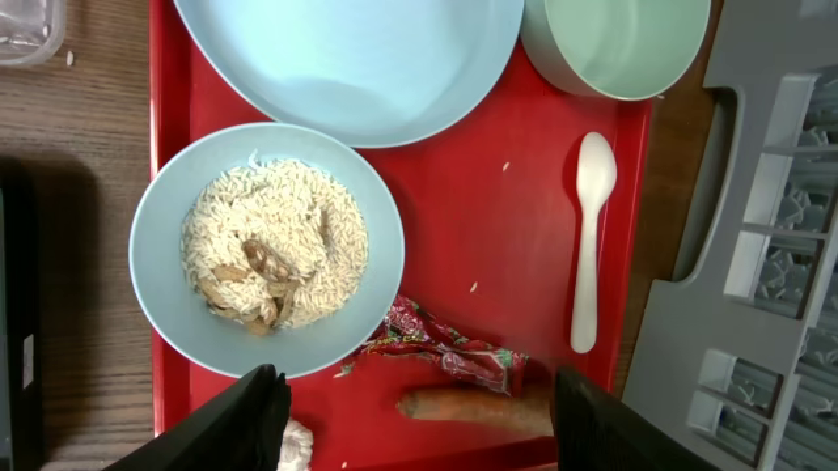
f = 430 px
If the photo were rotated 90 degrees clockwise, would the candy wrapper at (x=411, y=334) appear below or above the white spoon at (x=597, y=165)?
Answer: above
Nudging the white spoon at (x=597, y=165) sideways with fingers on its right side in the camera's view: toward the gripper or away from the gripper?
Answer: toward the gripper
With y growing downward, would a filter keeping objects whose y is greater than the y of the candy wrapper at (x=411, y=334) keep the white spoon at (x=597, y=165)?
Answer: no
